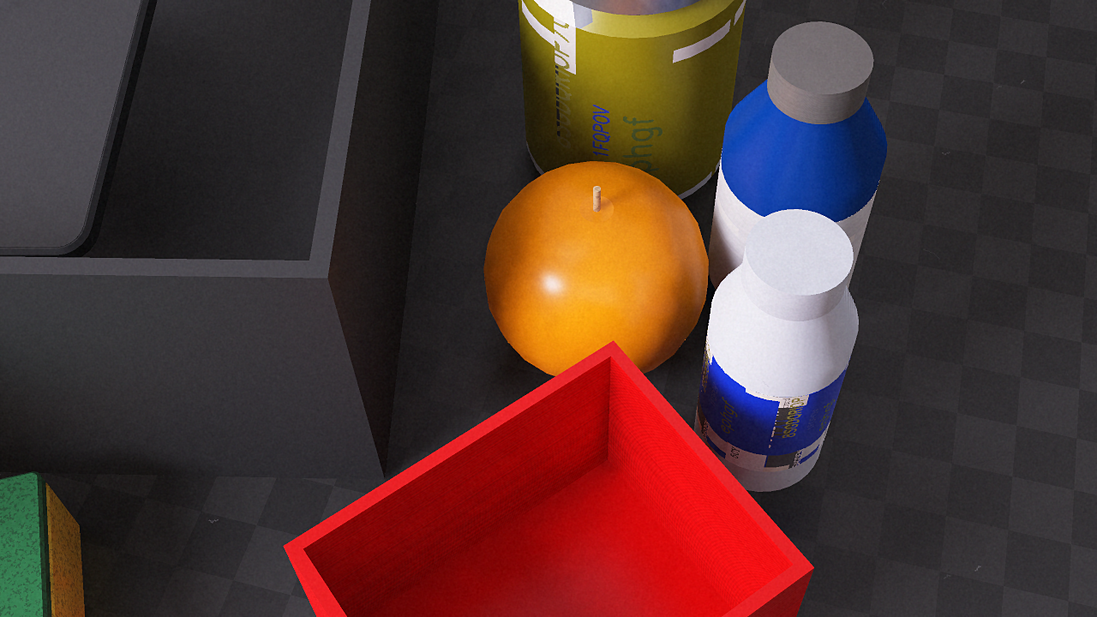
Question: Which lies at the greater depth: the point at column 44, row 95 or the bottle at column 777, row 350?
Answer: point at column 44, row 95

Question: Compute the depth of the point at column 463, row 533 in camera coordinates. Measure in cm. Round it. Just the number.
Answer: 42

Question: camera to the point at column 608, row 231 distance pls
Measure in cm. Round it. Just the number.
Answer: 42

Question: From the camera's viewpoint, is the point at column 278, row 83 closer in than the point at column 631, row 527?
Answer: Nope

Question: is the camera less than 30 cm away from the point at column 188, row 429
Answer: Nope

Question: what depth is the point at column 808, row 60 at
Measure in cm. Round it. Just the number.
Answer: 39

Question: If I drew a straight line from the point at column 44, row 95 to the bottle at column 777, row 350, how long would it be? Measure in cm. Round it. Just the number.
Answer: 27

